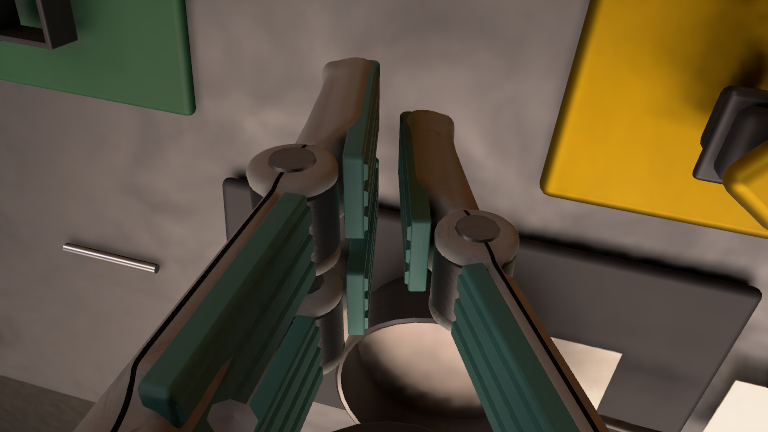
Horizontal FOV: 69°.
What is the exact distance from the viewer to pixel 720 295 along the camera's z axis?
258 mm

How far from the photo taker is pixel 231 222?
1.008 feet

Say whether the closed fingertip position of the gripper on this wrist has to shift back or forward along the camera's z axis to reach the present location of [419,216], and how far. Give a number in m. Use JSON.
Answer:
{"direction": "back", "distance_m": 0.030}

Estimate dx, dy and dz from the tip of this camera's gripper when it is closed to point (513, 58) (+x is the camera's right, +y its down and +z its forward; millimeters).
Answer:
(54, -57, 103)

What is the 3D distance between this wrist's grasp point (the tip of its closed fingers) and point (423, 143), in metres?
0.013

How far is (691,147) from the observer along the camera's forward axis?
9.01 inches

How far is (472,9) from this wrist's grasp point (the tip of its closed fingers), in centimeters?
12.8

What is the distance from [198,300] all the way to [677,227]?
248mm

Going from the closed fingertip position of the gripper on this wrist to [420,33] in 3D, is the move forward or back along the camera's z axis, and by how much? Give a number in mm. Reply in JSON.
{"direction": "forward", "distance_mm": 107}

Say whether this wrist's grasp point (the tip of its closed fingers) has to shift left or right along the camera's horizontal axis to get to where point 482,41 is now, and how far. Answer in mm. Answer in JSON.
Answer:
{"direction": "right", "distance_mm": 40}

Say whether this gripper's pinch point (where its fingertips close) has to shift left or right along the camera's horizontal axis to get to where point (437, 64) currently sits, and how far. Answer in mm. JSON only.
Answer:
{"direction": "right", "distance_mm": 22}

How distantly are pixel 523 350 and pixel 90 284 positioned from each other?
0.375 metres

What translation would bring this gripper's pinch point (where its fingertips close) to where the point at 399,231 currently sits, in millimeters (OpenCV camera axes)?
(7, 18, 151)

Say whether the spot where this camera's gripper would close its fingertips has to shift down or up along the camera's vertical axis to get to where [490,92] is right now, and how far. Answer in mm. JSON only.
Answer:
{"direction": "up", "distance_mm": 44}

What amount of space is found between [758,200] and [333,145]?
0.141 meters

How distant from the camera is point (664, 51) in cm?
21.3

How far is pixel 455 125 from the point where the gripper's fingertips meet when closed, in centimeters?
13.3

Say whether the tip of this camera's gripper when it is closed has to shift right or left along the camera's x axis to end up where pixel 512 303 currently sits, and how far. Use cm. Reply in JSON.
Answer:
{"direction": "right", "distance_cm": 1.8}

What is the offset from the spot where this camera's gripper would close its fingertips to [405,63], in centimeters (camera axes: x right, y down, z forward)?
(0.8, -5.8, 11.5)

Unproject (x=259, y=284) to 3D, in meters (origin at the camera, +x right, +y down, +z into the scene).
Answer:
(-0.016, 0.009, 0.071)
